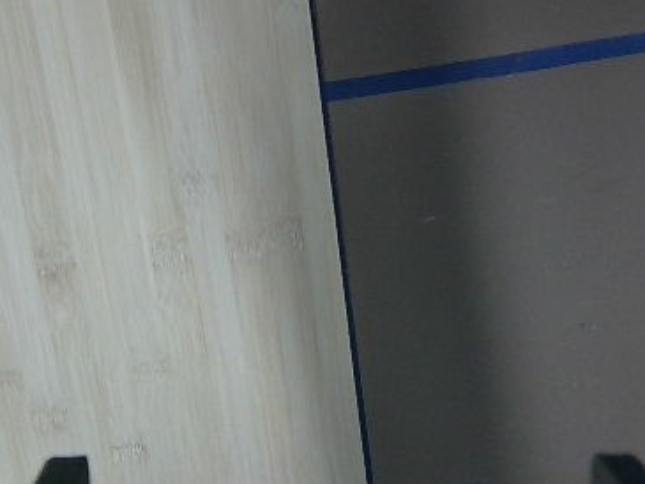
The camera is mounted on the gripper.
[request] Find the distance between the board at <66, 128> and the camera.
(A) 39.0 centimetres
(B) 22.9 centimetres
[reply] A
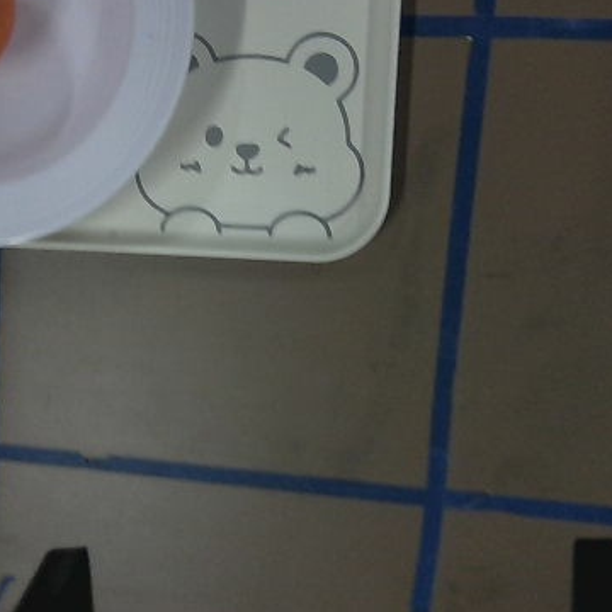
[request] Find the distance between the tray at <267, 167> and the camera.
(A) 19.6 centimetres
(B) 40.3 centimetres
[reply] B
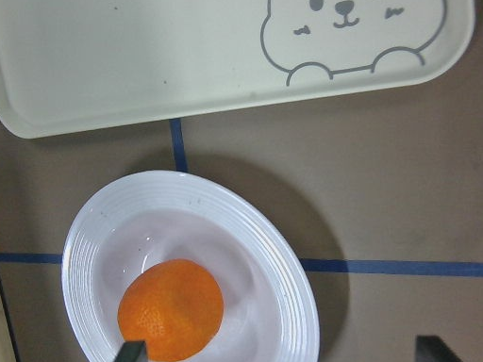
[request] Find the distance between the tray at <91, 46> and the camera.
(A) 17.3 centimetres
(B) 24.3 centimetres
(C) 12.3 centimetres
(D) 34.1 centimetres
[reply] D
